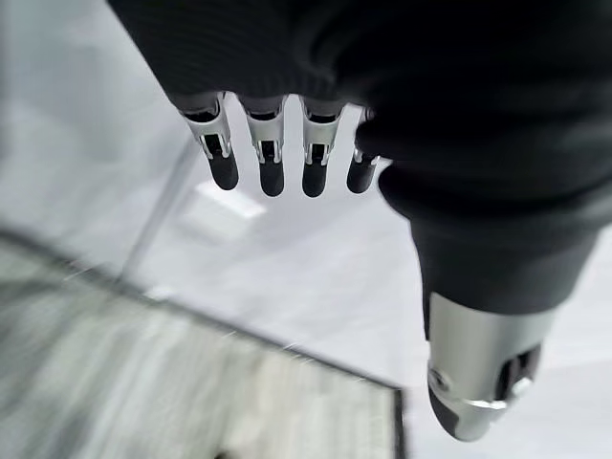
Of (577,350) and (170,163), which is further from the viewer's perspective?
(577,350)

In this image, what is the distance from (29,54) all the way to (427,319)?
0.39 m

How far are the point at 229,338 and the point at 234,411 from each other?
161 mm

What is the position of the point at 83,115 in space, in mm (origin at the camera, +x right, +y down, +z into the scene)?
(-236, -136, 309)

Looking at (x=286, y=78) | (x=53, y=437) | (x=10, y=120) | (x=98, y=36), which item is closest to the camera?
(x=286, y=78)

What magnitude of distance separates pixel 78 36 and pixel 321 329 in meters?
0.60

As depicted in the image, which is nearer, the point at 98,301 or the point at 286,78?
the point at 286,78

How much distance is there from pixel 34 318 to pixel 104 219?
0.27m

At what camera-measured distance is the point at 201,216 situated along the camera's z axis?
1.359 feet

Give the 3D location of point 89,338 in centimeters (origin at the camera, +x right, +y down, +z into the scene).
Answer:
(-42.1, 17.5, 56.6)

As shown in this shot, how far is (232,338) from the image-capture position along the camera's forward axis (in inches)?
29.15

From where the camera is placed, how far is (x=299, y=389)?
2.615 ft

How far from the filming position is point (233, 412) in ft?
2.20

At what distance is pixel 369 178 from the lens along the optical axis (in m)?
0.17

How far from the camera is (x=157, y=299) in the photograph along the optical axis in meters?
0.63

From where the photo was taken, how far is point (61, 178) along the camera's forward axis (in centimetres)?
38.0

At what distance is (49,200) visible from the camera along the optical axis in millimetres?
415

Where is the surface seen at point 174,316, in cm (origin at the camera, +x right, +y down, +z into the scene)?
(-31.1, 15.9, 67.6)

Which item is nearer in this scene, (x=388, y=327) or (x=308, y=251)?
(x=308, y=251)

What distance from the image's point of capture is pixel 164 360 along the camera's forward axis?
629mm

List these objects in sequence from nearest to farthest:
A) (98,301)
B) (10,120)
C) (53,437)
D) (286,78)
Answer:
(286,78)
(10,120)
(53,437)
(98,301)

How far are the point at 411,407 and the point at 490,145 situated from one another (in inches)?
40.93

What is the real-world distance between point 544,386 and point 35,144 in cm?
102.3
